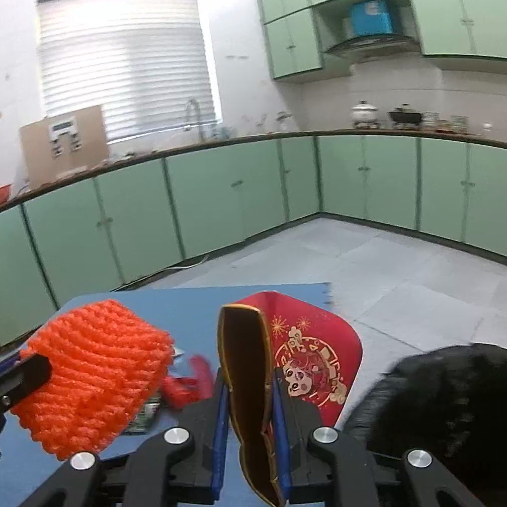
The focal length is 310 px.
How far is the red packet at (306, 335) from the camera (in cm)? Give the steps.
Real size ≈ 6.6 cm
Edge pixels: (283, 294), (344, 402)
Size in the image = √((344 - 283)² + (402 - 294)²) = 124 px
Distance from the camera = focal length × real size / size in the image = 310 × 6.6 / 124 = 16.5 cm
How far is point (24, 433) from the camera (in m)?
0.298
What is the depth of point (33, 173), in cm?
140.8
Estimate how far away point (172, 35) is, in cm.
181.8
